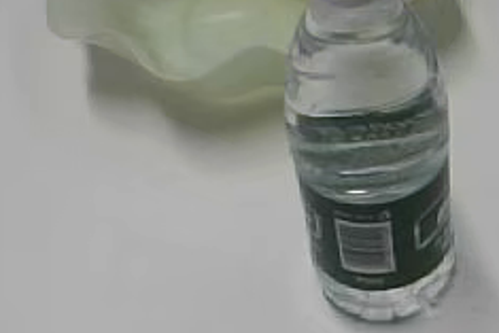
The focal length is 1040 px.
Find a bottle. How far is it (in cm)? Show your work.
Location: (366, 117)
Endpoints: (286, 122), (445, 107)
Apparent size = √((445 − 286)² + (122 − 107)²) = 160 px
Real size ≈ 5.4 cm
Distance from the camera = focal length × real size ÷ apparent size = 1040 × 5.4 ÷ 160 = 35.1 cm
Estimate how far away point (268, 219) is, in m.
0.47
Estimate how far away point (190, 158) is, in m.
0.50
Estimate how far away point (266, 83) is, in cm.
50.1
